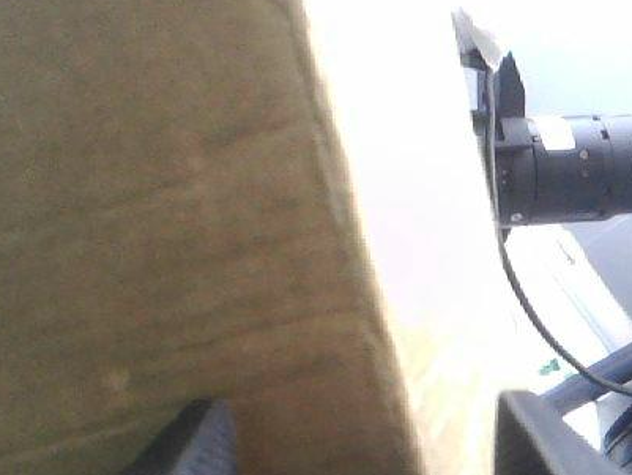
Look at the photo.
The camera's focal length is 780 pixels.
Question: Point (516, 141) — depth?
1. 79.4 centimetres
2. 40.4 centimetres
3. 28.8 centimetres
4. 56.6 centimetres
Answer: 2

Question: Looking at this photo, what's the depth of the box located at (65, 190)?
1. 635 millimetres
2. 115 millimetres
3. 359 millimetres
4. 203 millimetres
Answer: 2

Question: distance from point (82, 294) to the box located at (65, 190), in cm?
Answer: 1.6 centimetres

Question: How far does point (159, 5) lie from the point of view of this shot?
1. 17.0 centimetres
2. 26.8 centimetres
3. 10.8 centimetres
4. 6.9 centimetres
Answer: 3

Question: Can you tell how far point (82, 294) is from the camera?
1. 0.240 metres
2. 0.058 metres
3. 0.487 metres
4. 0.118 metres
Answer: 4

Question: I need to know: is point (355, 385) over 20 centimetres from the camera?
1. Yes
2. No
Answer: 2

